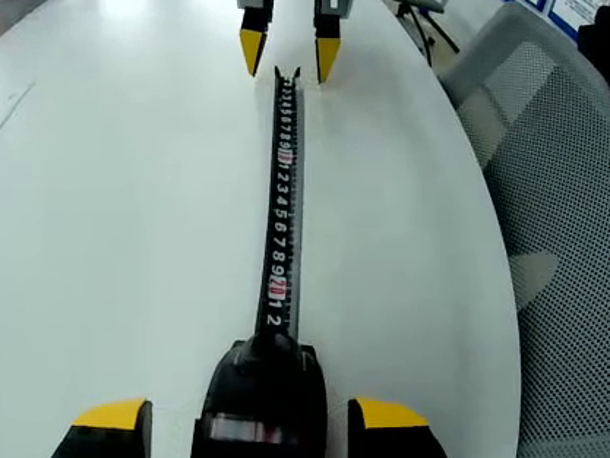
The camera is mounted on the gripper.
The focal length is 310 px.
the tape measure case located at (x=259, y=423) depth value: 7.8 cm
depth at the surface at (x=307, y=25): 38.1 cm
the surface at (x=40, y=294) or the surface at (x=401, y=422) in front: the surface at (x=401, y=422)
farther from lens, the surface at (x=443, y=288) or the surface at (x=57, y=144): the surface at (x=57, y=144)
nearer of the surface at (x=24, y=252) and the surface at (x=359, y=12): the surface at (x=24, y=252)
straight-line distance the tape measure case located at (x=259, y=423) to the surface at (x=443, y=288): 17.1 cm
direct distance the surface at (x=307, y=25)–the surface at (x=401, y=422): 46.6 cm
